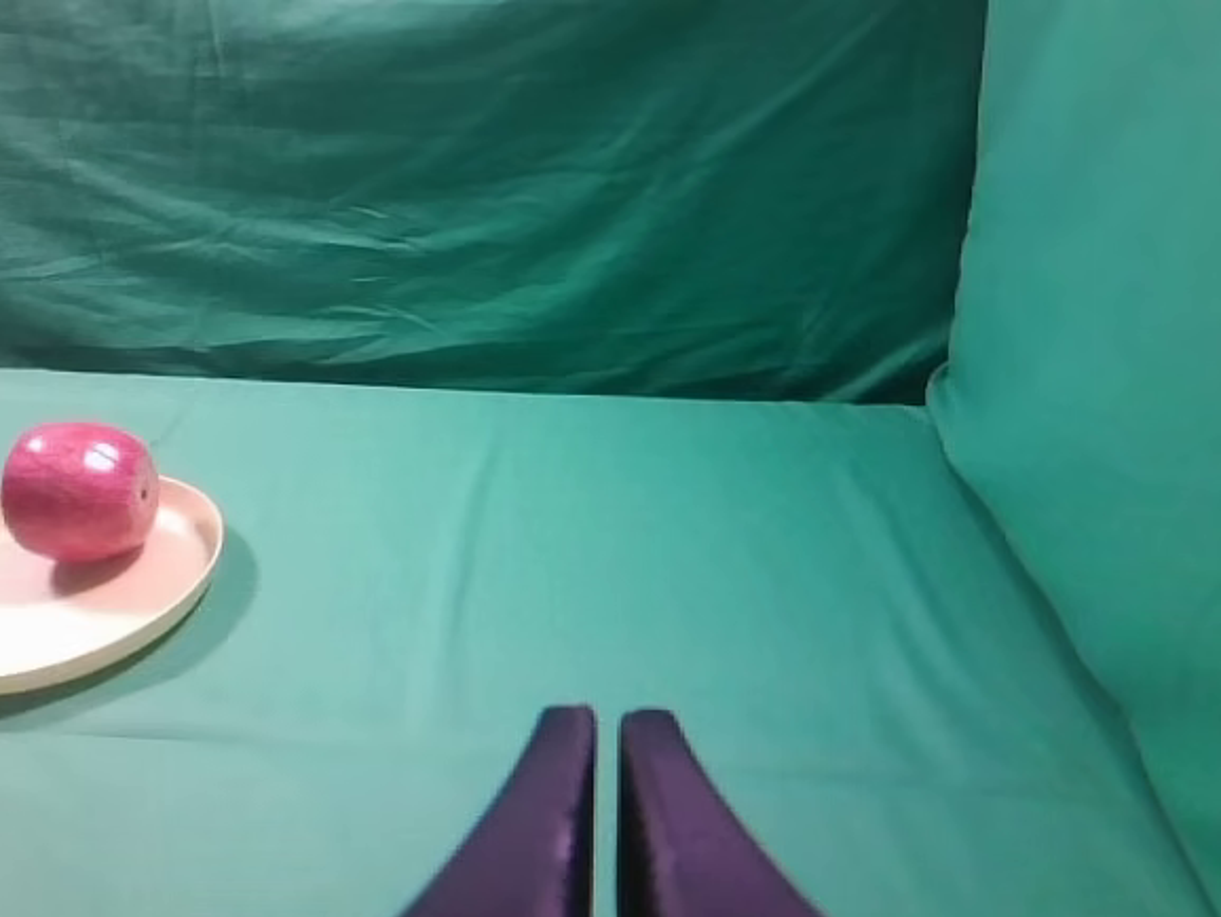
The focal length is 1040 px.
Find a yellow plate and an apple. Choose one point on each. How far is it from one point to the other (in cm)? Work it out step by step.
Yellow plate: at (15, 622), depth: about 55.5 cm
Apple: at (81, 480), depth: about 54.5 cm
Difference in the image plane: about 8.4 cm
Depth difference = 55.5 - 54.5 = 1.0 cm
Straight-line distance = sqrt(difference in the image plane^2 + depth difference^2) = sqrt(8.4^2 + 1.0^2) = 8.5 cm
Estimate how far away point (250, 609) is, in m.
0.567
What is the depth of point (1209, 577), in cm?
39.9
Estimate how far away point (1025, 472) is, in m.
0.569
